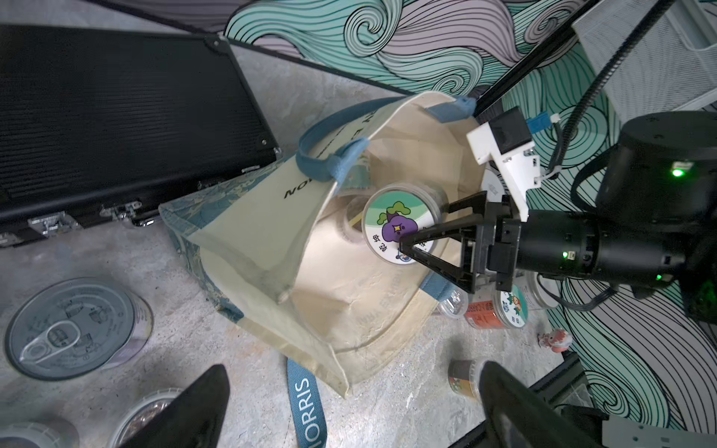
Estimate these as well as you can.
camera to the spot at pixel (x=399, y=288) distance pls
0.368 meters
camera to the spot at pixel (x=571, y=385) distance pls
0.605 meters
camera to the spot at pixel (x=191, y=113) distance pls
0.319 meters
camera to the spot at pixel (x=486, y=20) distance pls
0.585 meters
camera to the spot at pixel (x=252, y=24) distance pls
0.476 meters
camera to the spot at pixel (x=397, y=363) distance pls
0.407 meters
